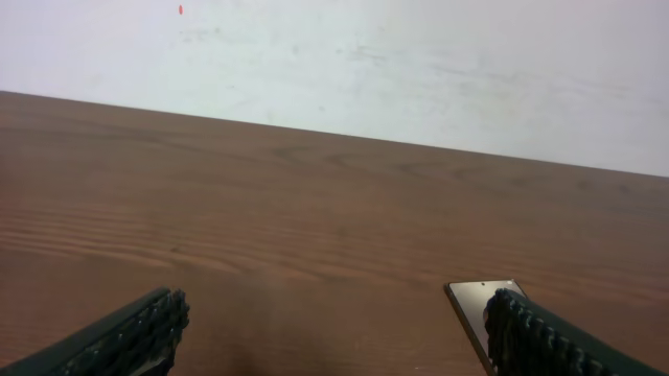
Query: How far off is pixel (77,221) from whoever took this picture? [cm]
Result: about 33.1 cm
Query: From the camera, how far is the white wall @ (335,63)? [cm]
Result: about 55.4 cm
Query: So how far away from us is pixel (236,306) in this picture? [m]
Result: about 0.279 m
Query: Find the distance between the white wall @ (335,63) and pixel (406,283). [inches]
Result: about 14.9 in
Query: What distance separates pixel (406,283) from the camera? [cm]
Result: about 33.1 cm
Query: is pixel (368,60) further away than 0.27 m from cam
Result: yes
